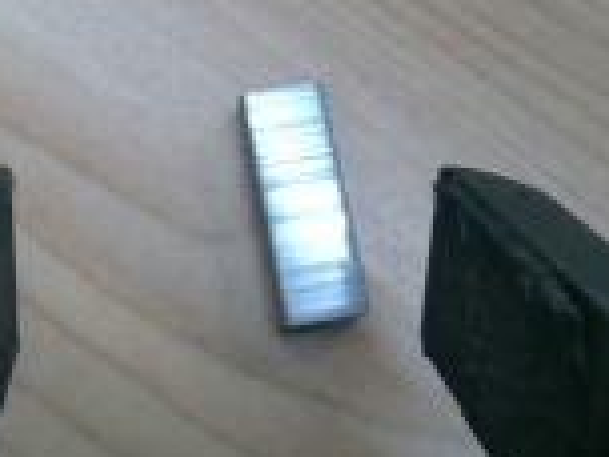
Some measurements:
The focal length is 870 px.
<question>I'd like the distance from the camera to the spot at 426,58. Measure in cm. No need to be exact. Leave out the unit.</question>
<answer>15</answer>
<question>I'd like the distance from the camera to the staple strip at 298,206. Measure in cm. No need to be exact. Leave out the unit.</question>
<answer>13</answer>
<question>I'd like the distance from the camera to the spot at 138,258. Measure in cm. No need to be exact. Leave out the unit.</question>
<answer>14</answer>
<question>I'd like the distance from the camera to the spot at 530,318. Measure in cm. No need to be exact. Leave out the unit.</question>
<answer>8</answer>
<question>I'd like the distance from the camera to the spot at 94,398. Measure in cm. No need to be exact. Leave out the unit.</question>
<answer>13</answer>
<question>I'd like the distance from the camera to the spot at 494,334. Measure in cm. No need to be exact. Leave out the unit.</question>
<answer>9</answer>
<question>If I drew a straight line from the staple strip at 298,206 to the spot at 138,258, how long would it be? Measure in cm. No need to be exact. Leave out the unit.</question>
<answer>3</answer>
